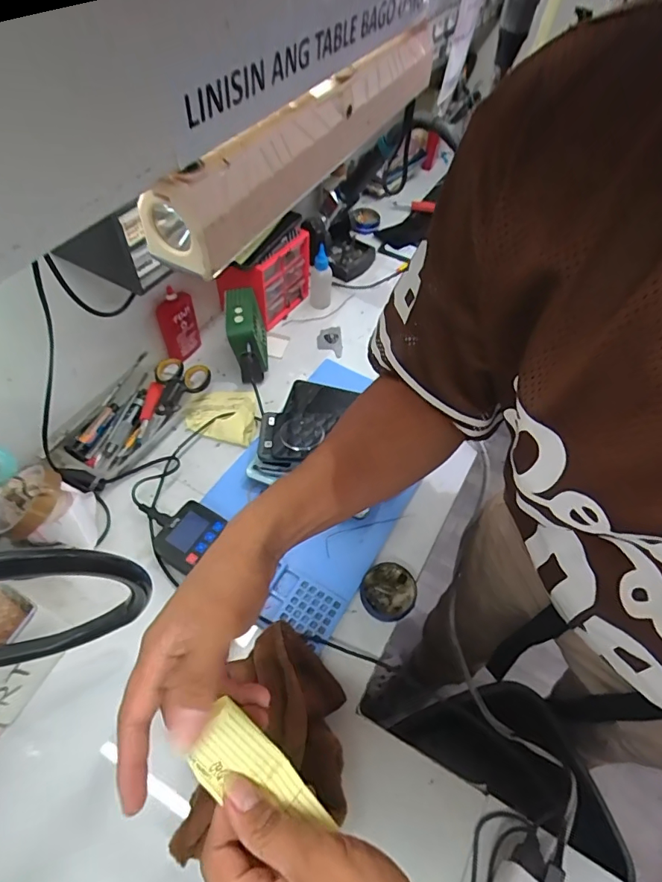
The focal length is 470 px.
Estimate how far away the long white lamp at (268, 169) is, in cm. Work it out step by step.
Edges: (150, 254), (432, 49)
Physical span ≈ 21.8 cm
Span in pixels = √((432 − 150)² + (254 − 49)²) = 349 px
Depth = focal length × physical span ÷ span in pixels = 470 × 21.8 ÷ 349 = 29.4 cm
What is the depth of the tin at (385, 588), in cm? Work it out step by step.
Edges: (388, 561), (388, 622)
Physical span ≈ 6.9 cm
Span in pixels = 622 − 561 = 61 px
Depth = focal length × physical span ÷ span in pixels = 470 × 6.9 ÷ 61 = 53.2 cm
